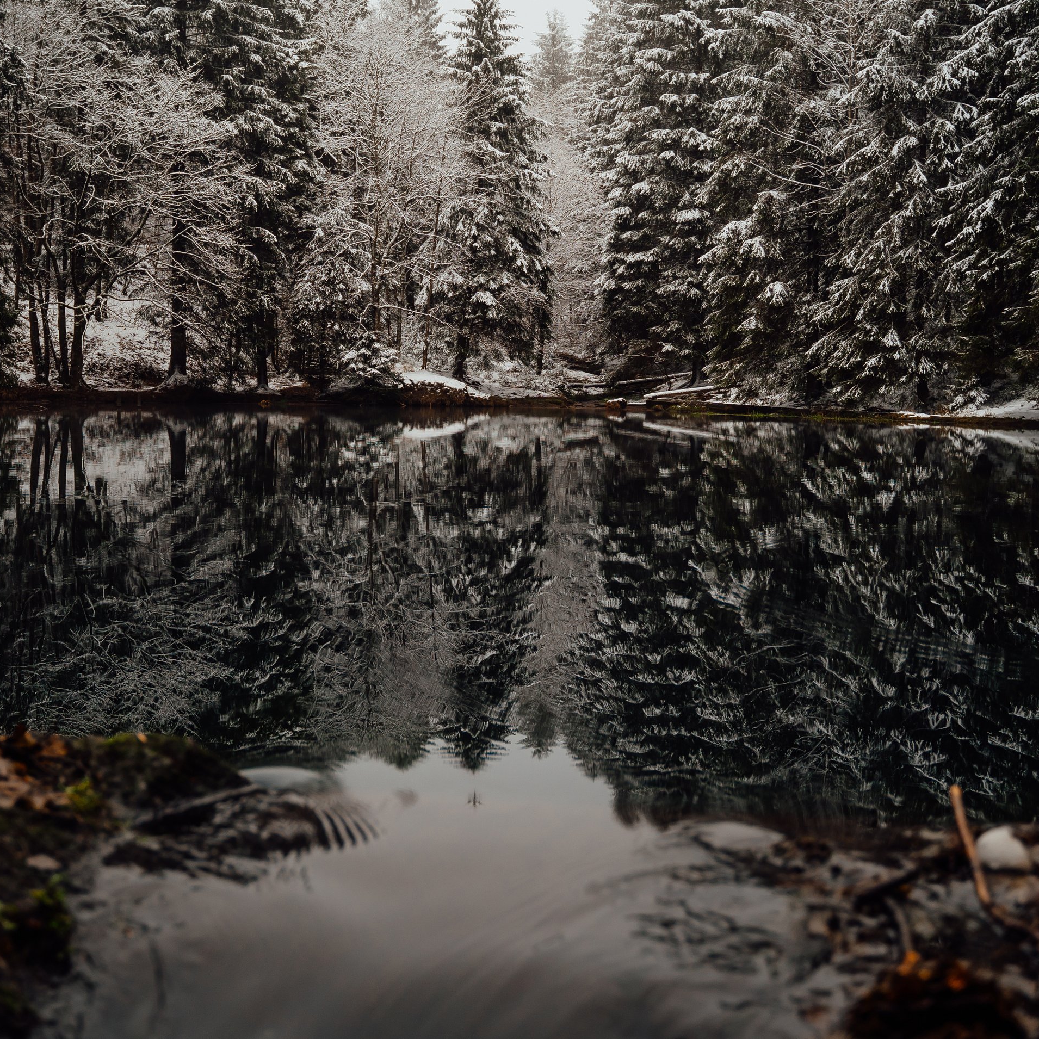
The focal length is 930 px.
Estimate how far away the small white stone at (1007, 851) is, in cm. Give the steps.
Edge pixels: (976, 853), (1029, 853)
Actual span ≈ 16.1 cm
Span in the image = 1029 - 976 = 53 px
Distance = focal length × actual span / span in the image = 930 × 16.1 / 53 = 282.5 cm
